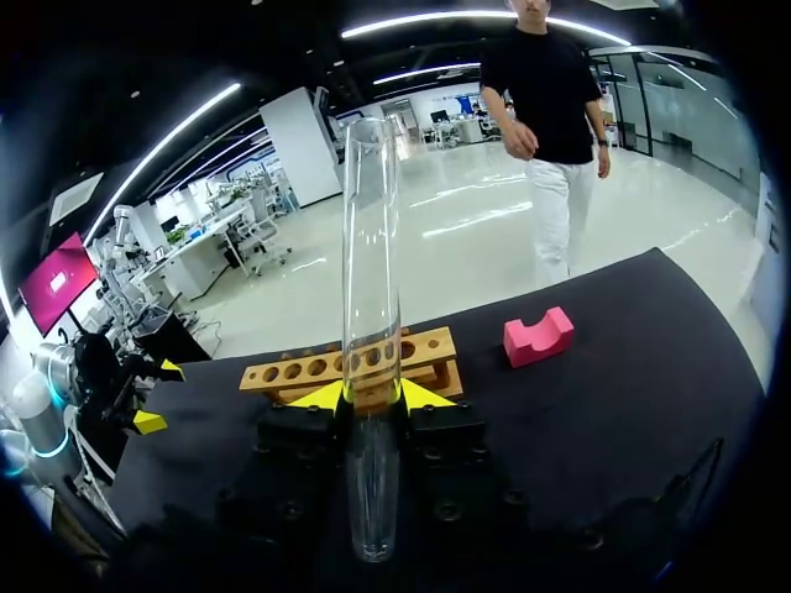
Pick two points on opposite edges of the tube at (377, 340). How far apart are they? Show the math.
Actual size ≈ 2.0 cm
Edges: (344, 340), (399, 340)
Apparent size = 399 − 344 = 55 px
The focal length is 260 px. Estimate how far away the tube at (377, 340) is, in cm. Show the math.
Depth = focal length × actual size / apparent size = 260 × 2.0 / 55 = 9.5 cm
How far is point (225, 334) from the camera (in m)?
2.077
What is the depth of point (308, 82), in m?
3.529
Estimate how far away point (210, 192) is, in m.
3.812
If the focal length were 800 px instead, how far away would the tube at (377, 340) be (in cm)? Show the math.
Depth = focal length × actual size / apparent size = 800 × 2.0 / 55 = 29.1 cm
